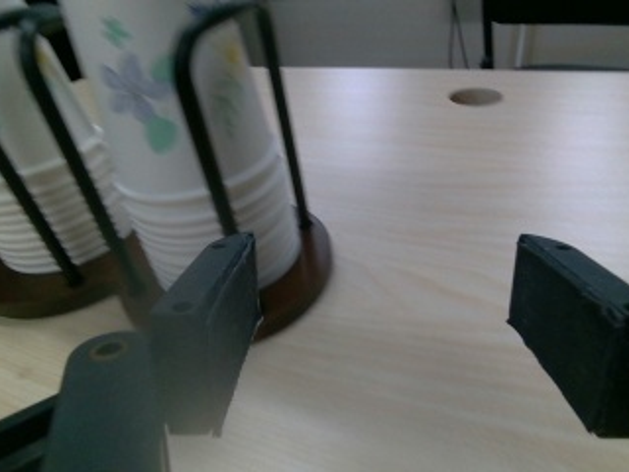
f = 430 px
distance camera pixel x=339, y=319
19 cm
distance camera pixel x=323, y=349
18 cm
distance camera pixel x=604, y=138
30 cm
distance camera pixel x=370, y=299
20 cm
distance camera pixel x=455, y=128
34 cm
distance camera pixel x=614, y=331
6 cm
